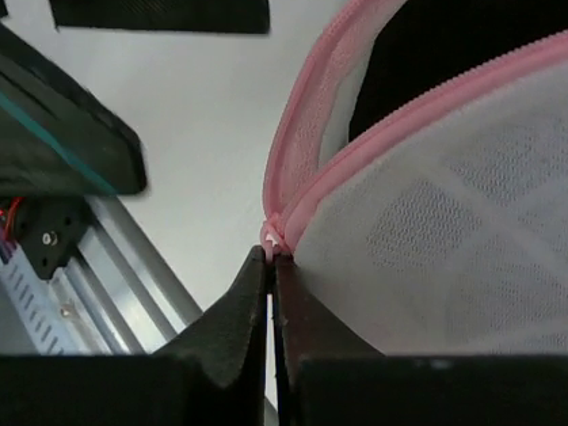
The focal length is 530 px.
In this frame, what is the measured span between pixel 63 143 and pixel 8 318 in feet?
1.313

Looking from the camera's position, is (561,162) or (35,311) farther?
(35,311)

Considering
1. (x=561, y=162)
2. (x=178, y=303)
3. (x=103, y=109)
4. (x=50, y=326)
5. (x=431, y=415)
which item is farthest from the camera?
(x=50, y=326)

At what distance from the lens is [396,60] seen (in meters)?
0.232

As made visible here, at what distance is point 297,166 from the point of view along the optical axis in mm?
139

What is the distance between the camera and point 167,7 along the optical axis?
167mm

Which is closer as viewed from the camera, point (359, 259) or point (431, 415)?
point (431, 415)

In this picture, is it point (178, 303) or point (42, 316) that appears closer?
point (178, 303)

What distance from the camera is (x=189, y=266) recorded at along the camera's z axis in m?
0.320

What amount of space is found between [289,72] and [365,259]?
17.4 centimetres

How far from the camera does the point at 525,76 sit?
4.30 inches

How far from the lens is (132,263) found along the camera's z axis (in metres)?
0.349

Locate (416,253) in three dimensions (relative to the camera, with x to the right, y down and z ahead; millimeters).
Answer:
(34, 10, 136)

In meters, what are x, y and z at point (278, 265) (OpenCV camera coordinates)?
(-0.001, 0.013, 0.132)

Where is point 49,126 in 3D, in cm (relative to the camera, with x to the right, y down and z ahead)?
(-3.7, -1.4, 8.3)

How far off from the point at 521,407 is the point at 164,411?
22 millimetres

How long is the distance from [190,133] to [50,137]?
0.244m

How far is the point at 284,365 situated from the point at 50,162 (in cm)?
5.0

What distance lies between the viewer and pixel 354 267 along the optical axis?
13.7 cm

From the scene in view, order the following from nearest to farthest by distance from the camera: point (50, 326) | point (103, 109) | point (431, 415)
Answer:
point (431, 415), point (103, 109), point (50, 326)

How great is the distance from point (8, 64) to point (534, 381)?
8.0 cm

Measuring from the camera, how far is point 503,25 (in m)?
0.209

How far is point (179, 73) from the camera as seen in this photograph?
0.331 metres
